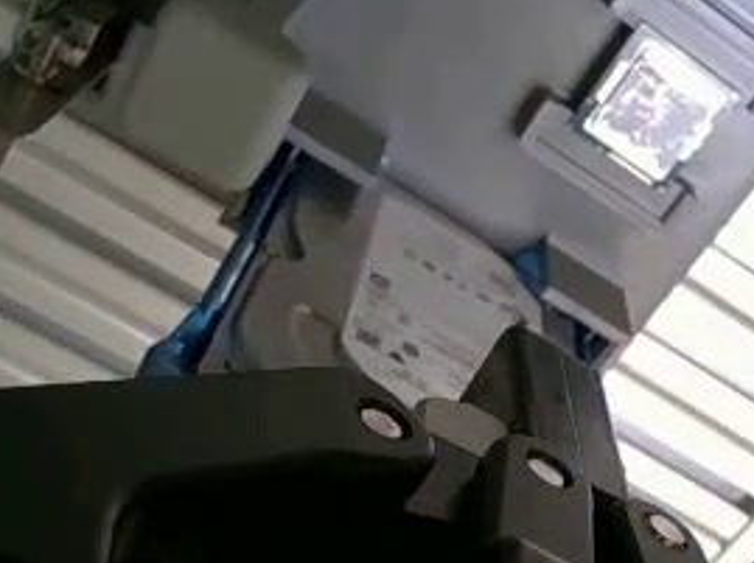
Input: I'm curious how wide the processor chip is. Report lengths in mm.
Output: 36
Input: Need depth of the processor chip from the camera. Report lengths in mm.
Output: 331
